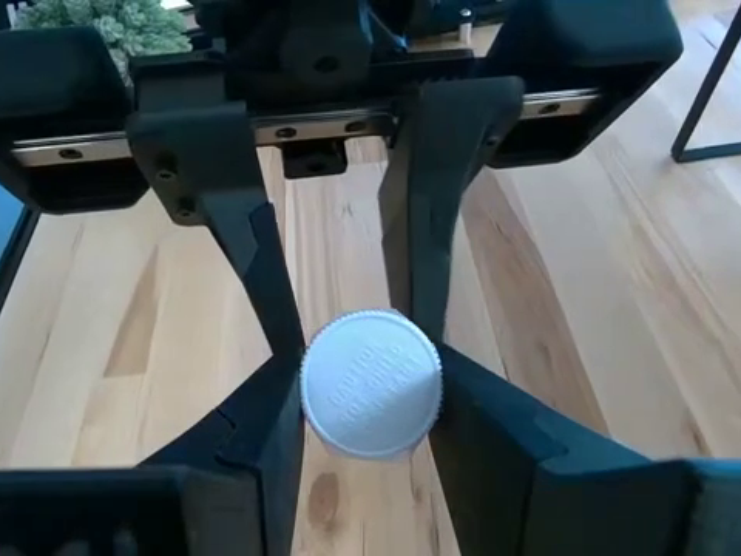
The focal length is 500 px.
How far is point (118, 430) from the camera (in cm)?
31.1
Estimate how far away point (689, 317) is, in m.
0.291
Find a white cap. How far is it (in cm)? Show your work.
Location: (374, 383)
Opposite edges: (371, 309), (371, 459)
Apparent size = 459 − 309 = 150 px
Physical size ≈ 2.7 cm
Depth = focal length × physical size ÷ apparent size = 500 × 2.7 ÷ 150 = 9.0 cm
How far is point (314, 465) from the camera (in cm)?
27.7
